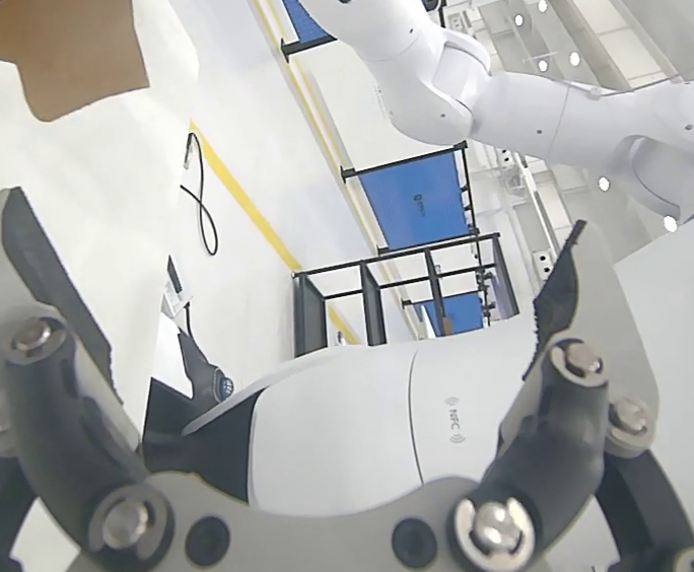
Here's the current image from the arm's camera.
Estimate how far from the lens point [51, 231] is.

32.5 centimetres

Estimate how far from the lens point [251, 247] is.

217.1 centimetres

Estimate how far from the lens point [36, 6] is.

10.3 centimetres

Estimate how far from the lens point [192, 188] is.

175.1 centimetres

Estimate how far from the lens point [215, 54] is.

212.0 centimetres

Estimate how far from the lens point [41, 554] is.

28.8 centimetres

